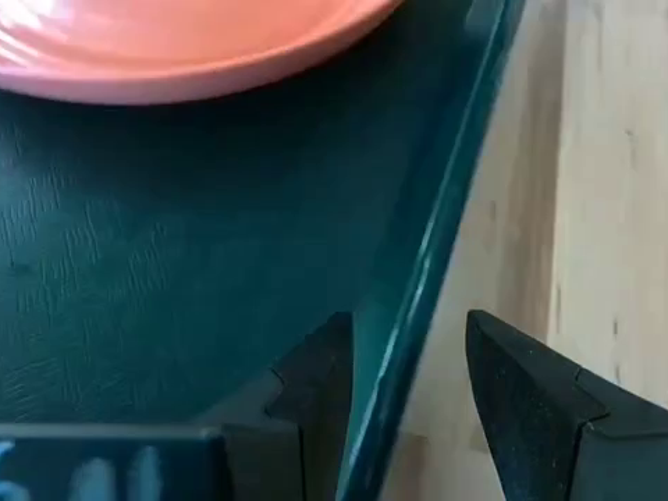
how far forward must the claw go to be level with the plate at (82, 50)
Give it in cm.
10 centimetres
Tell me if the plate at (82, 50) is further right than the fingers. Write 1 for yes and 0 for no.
0
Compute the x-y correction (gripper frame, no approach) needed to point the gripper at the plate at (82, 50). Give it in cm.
left 13 centimetres, then up 7 centimetres
